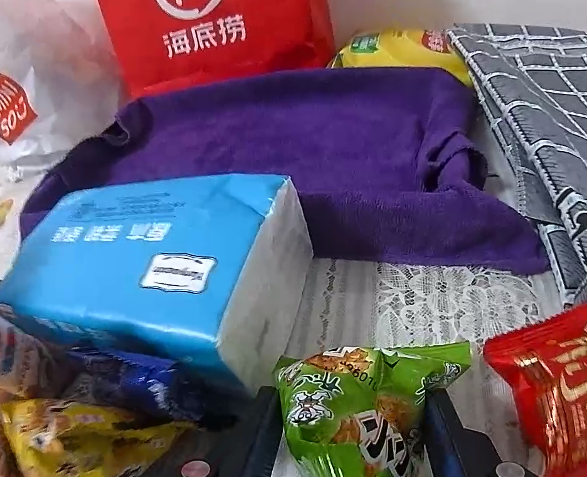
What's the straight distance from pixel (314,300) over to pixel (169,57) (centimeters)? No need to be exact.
Best guess: 33cm.
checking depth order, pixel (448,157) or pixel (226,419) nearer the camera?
Should be pixel (226,419).
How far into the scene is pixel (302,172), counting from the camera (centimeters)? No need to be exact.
I'd estimate 26cm.
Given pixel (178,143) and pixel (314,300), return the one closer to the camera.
Going with pixel (314,300).
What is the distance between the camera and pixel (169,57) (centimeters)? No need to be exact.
Its depth is about 37cm.
